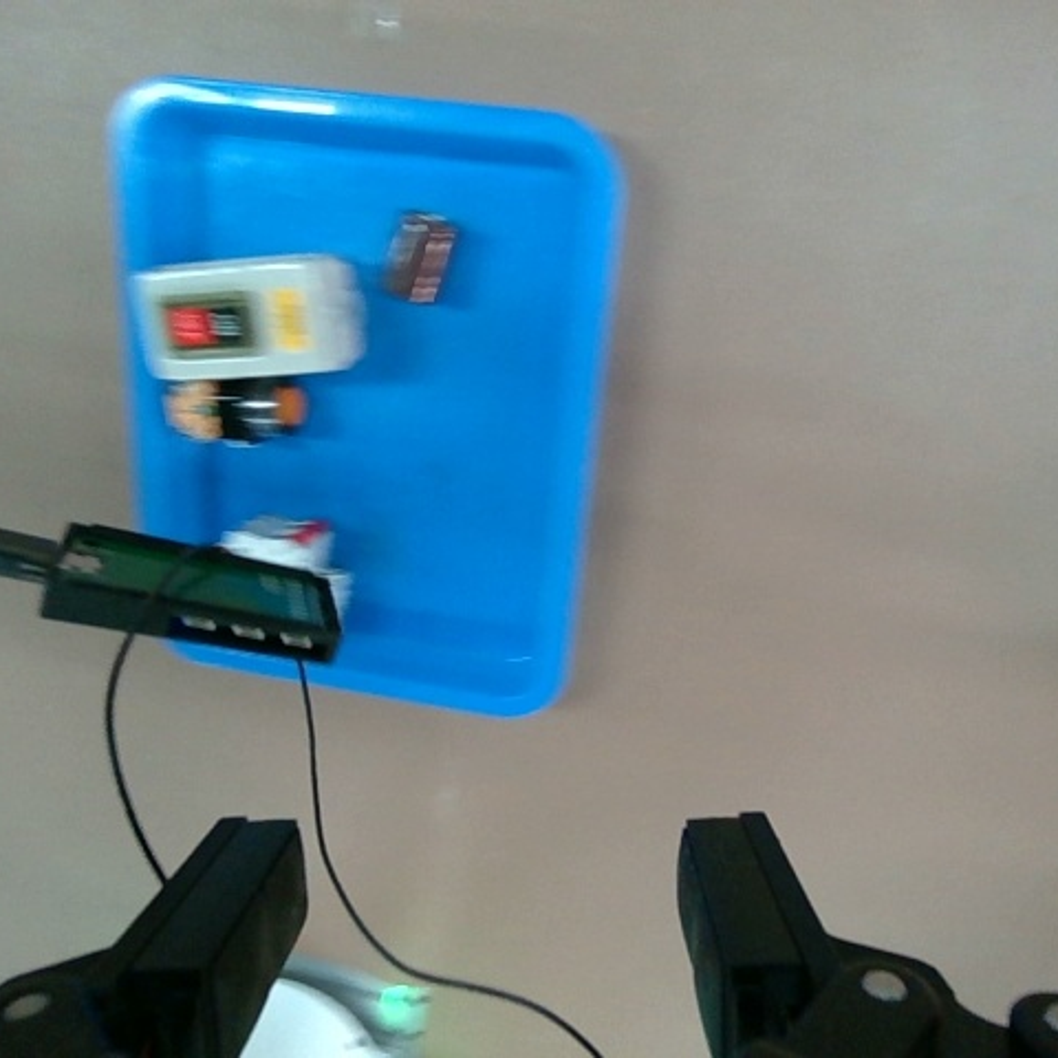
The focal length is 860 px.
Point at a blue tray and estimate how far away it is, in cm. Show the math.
Position in the image: (444, 452)
Edges: (126, 376), (595, 419)
Apparent span = sqrt((595 - 126)**2 + (419 - 376)**2) = 471 px
Real span ~ 26.6 cm
Depth = focal length * real span / apparent span = 860 * 26.6 / 471 = 48.6 cm
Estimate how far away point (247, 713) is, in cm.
58.5
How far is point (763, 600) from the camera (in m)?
0.496
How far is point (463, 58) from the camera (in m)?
0.422
